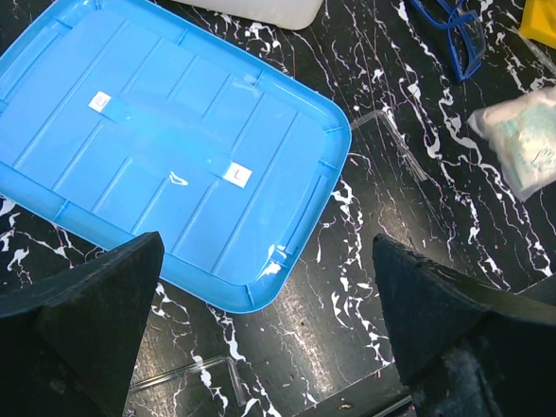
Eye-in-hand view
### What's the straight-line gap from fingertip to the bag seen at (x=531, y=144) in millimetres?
approximately 302 millimeters

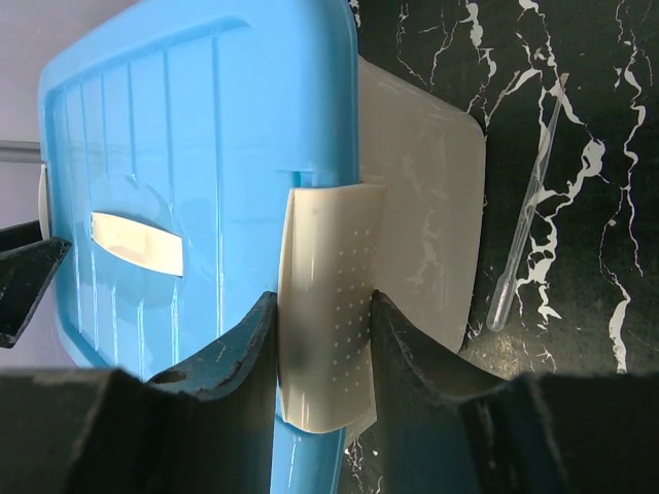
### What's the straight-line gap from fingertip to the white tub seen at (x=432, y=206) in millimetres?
approximately 91 millimeters

